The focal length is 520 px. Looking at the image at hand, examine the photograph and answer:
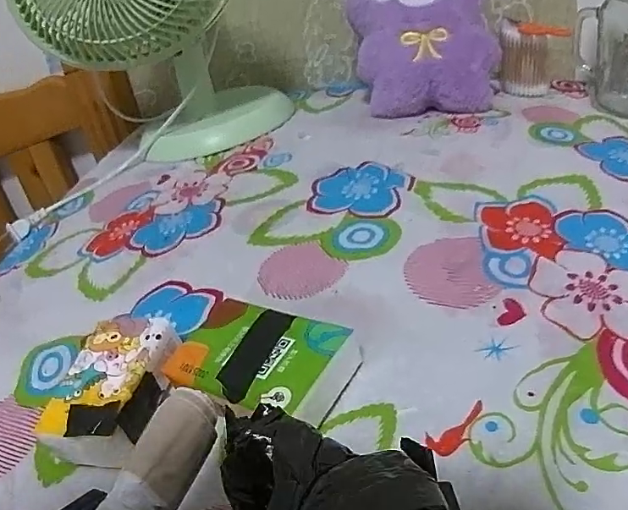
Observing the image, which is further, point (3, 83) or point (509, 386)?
point (3, 83)

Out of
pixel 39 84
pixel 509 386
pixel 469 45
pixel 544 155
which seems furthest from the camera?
pixel 39 84

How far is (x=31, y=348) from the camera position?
0.994 feet

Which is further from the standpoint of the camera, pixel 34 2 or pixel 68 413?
pixel 34 2

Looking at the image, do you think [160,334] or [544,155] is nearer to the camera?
[160,334]

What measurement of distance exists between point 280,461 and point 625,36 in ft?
1.616

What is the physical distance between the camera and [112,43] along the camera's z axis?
415mm

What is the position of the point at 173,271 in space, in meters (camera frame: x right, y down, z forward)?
(-0.093, 0.009, 0.338)

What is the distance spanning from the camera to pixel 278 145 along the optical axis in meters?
0.486

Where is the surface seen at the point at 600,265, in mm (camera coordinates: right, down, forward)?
(160, 0, 263)

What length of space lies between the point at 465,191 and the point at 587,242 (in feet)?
0.316

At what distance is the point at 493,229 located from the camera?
12.14 inches

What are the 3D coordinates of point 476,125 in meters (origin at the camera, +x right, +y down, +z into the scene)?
(0.145, -0.124, 0.457)

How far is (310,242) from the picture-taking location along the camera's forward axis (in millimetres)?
331

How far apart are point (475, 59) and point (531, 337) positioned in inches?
13.13

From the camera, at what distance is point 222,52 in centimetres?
63.3

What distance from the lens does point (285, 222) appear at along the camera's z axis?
14.13 inches

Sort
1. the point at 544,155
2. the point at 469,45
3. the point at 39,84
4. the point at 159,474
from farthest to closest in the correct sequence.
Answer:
the point at 39,84 > the point at 469,45 > the point at 544,155 > the point at 159,474

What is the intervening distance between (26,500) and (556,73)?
631 millimetres

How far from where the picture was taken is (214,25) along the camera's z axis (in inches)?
24.19

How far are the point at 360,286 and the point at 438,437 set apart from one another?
0.107m

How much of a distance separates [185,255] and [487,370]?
219mm

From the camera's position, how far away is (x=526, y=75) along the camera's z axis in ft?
1.659
